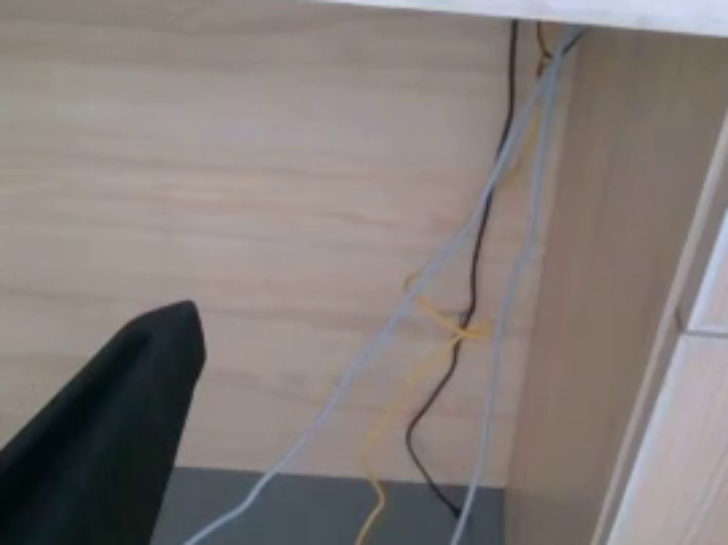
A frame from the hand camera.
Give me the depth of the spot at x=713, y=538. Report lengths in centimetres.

Roughly 43.3 centimetres from the viewpoint.

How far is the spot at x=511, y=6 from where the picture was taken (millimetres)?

The camera is 295 millimetres from the spot at x=511, y=6.

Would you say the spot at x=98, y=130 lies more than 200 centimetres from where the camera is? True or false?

False.

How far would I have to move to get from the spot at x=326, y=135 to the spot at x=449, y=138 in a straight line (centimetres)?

~12.6 centimetres

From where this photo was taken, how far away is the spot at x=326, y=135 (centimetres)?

About 94.8 centimetres from the camera.

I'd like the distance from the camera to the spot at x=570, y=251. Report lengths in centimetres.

The camera is 72.6 centimetres from the spot at x=570, y=251.

